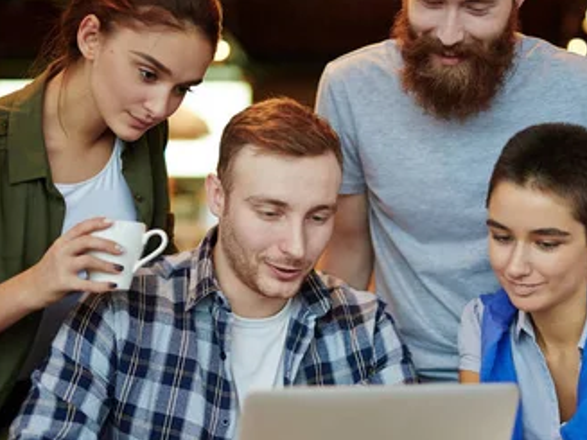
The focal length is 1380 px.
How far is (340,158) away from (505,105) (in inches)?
18.8

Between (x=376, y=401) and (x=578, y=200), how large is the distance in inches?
29.4

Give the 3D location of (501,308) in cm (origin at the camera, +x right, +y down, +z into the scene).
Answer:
(35, 15, 233)

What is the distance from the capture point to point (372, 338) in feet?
7.71

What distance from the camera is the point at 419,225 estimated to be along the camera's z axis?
2.61m

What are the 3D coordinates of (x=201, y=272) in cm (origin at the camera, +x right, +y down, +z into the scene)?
(-15, 8, 226)

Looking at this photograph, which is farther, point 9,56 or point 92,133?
point 9,56

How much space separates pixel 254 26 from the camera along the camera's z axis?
14318mm

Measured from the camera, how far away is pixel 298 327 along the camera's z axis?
2.29 meters

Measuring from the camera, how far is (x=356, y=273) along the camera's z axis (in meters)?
2.85

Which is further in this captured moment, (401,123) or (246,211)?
(401,123)

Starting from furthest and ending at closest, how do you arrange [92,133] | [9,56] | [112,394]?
[9,56] → [92,133] → [112,394]

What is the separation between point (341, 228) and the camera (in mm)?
2808

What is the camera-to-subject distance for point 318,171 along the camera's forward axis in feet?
7.20

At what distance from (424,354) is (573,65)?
0.62 metres

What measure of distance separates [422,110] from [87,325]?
2.66 ft

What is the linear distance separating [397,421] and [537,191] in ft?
2.29

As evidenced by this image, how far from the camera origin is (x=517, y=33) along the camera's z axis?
2668 millimetres

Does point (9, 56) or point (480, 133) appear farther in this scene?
point (9, 56)

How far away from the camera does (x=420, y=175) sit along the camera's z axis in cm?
261

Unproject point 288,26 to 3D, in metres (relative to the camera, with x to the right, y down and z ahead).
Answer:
(-0.05, -1.99, 14.26)

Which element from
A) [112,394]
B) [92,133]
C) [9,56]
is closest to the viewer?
[112,394]

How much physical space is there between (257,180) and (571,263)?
0.52 metres
